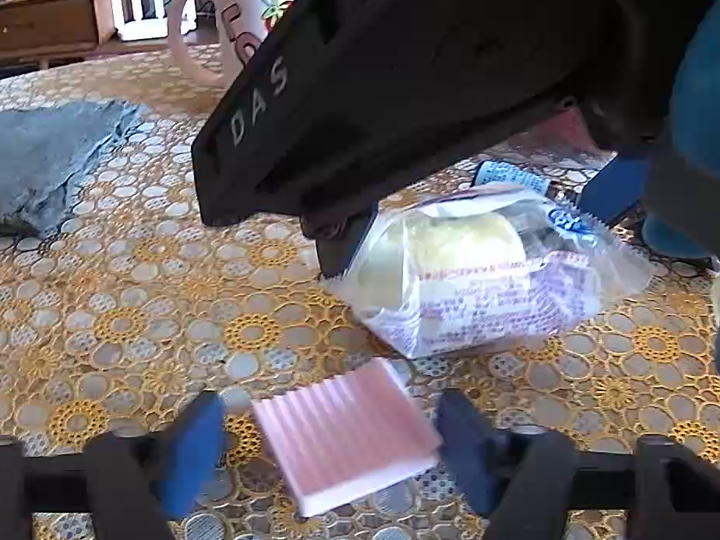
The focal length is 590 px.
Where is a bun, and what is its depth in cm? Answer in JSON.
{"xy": [481, 276], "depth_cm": 15.5}
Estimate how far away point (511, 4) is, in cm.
7.3
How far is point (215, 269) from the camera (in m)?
0.228
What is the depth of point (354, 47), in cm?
8.2
